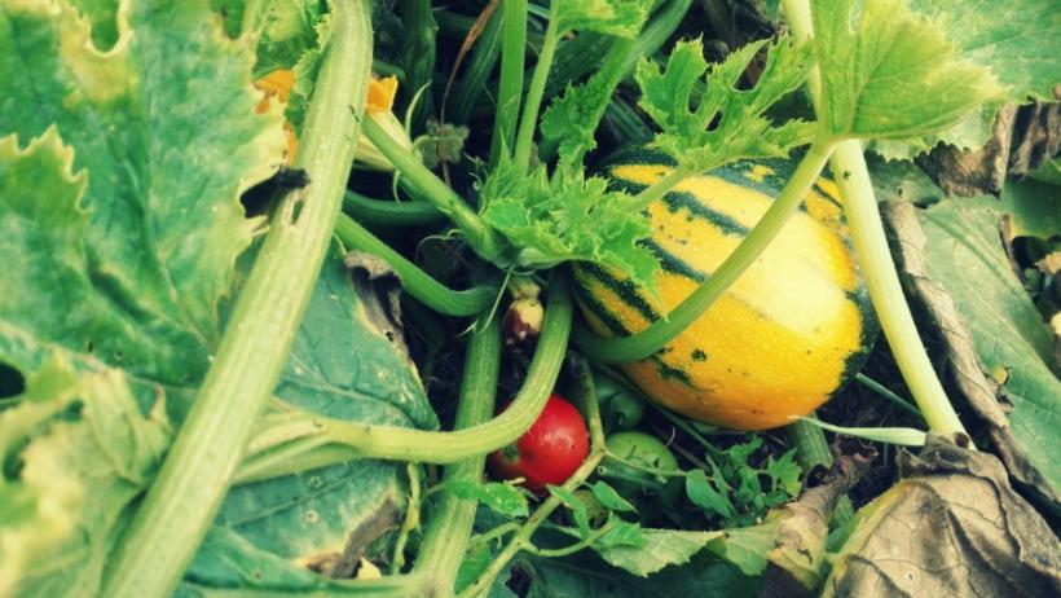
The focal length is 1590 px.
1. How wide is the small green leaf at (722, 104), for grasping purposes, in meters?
0.077 meters
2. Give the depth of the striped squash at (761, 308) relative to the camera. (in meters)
0.881 meters
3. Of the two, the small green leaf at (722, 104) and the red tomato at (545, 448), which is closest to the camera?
The small green leaf
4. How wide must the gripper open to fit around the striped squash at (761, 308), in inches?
6.0 inches
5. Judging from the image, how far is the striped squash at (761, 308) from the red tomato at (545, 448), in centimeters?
14.6 centimeters
